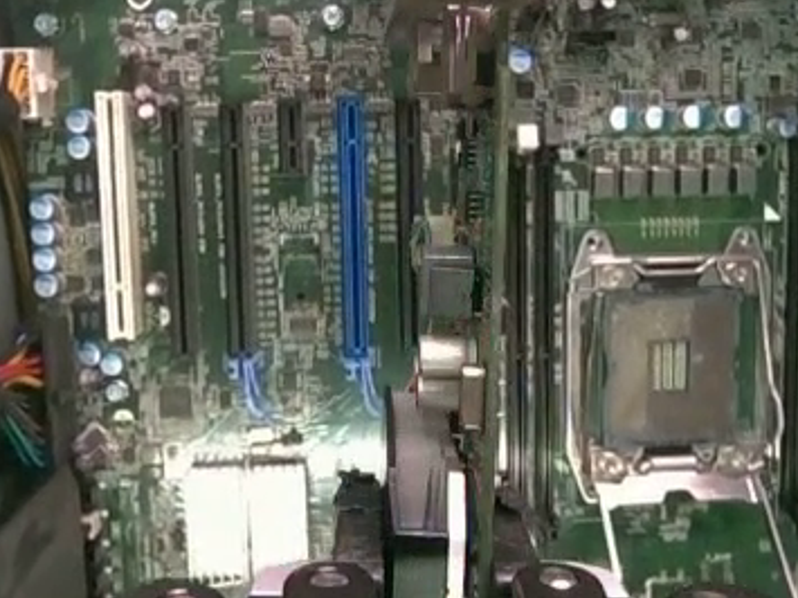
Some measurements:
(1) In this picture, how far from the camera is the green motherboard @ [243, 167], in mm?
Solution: Approx. 310 mm.
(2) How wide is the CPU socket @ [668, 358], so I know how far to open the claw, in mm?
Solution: Approx. 78 mm.
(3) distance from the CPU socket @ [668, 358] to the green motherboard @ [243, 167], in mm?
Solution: Approx. 170 mm.
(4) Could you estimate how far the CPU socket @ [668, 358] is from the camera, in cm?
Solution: Approx. 32.7 cm.
